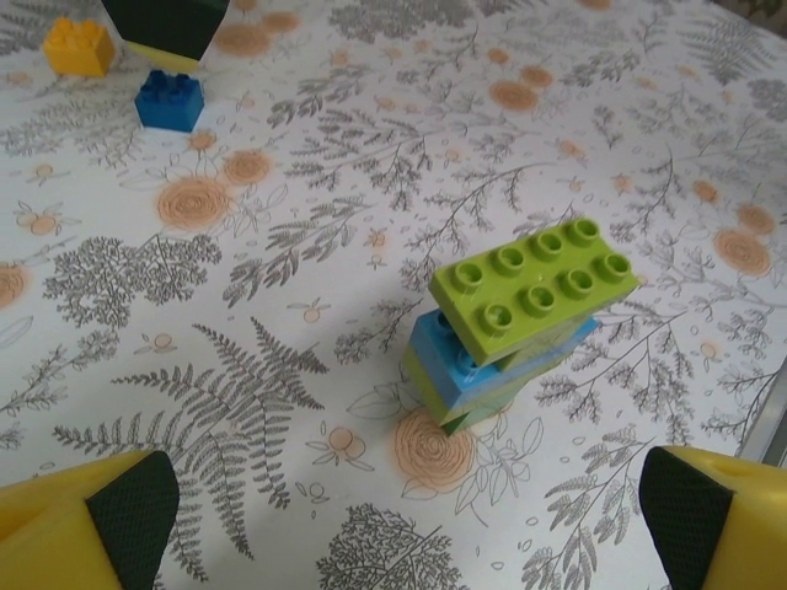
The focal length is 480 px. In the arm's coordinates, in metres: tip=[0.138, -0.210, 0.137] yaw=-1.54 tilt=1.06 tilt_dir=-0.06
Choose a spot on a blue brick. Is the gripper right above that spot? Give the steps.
Blue brick: pixel (167, 101)
Spot straight below the gripper: (360, 549)
Error right in the image ≈ -0.131 m
Error up in the image ≈ 0.246 m
Image right, in the arm's axes = (cos(yaw), sin(yaw)) = (cos(-1.54), sin(-1.54)) = (0.031, -1.000)
Image up, in the arm's axes = (-sin(yaw), cos(yaw)) = (1.000, 0.031)
Move = error right · image right + error up · image up = -0.131 · (0.031, -1.000) + 0.246 · (1.000, 0.031) = (0.242, 0.139) m
Target = tip + move = (0.138, -0.210) + (0.242, 0.139) = (0.380, -0.071) m
Distance to move = √(0.242² + 0.139²) = 0.279 m
Lined up (within 0.02 m)? 0.279 ≥ 0.02, so no
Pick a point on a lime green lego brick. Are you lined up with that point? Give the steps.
Lime green lego brick: pixel (501, 295)
Spot straight below the gripper: (360, 549)
Error right in the image ≈ 0.033 m
Error up in the image ≈ 0.058 m
Image right, in the arm's axes = (cos(yaw), sin(yaw)) = (cos(-1.54), sin(-1.54)) = (0.031, -1.000)
Image up, in the arm's axes = (-sin(yaw), cos(yaw)) = (1.000, 0.031)
Move = error right · image right + error up · image up = 0.033 · (0.031, -1.000) + 0.058 · (1.000, 0.031) = (0.059, -0.031) m
Target = tip + move = (0.138, -0.210) + (0.059, -0.031) = (0.197, -0.241) m
Distance to move = √(0.059² + (-0.031)²) = 0.067 m
Lined up (within 0.02 m)? 0.067 ≥ 0.02, so no
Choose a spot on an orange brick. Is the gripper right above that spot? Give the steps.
Orange brick: pixel (78, 48)
Spot straight below the gripper: (360, 549)
Error right in the image ≈ -0.200 m
Error up in the image ≈ 0.290 m
Image right, in the arm's axes = (cos(yaw), sin(yaw)) = (cos(-1.54), sin(-1.54)) = (0.031, -1.000)
Image up, in the arm's axes = (-sin(yaw), cos(yaw)) = (1.000, 0.031)
Move = error right · image right + error up · image up = -0.200 · (0.031, -1.000) + 0.290 · (1.000, 0.031) = (0.284, 0.209) m
Target = tip + move = (0.138, -0.210) + (0.284, 0.209) = (0.422, -0.001) m
Distance to move = √(0.284² + 0.209²) = 0.353 m
Lined up (within 0.02 m)? 0.353 ≥ 0.02, so no
